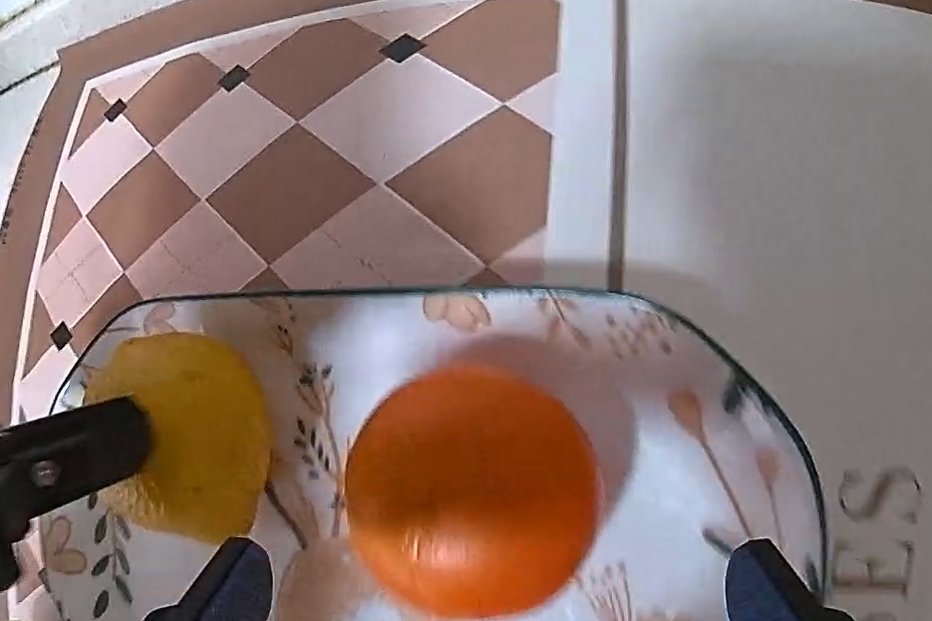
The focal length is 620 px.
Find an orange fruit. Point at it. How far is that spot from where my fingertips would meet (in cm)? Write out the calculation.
Where the fingertips would meet: at (502, 545), depth ≈ 12.9 cm
Orange fruit: at (469, 474), depth ≈ 13.2 cm
Ahead = object depth - fingertip depth = 13.2 - 12.9 = 0.3 cm
Right of the fingertips ≈ -0.7 cm
Down from the fingertips ≈ -1.5 cm
Straight-line distance = √(ahead² + right² + down²) = √(0.3² + (-0.7)² + (-1.5)²) = 1.7 cm
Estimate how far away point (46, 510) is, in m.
0.100
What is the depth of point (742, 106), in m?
0.184
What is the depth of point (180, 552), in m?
0.205
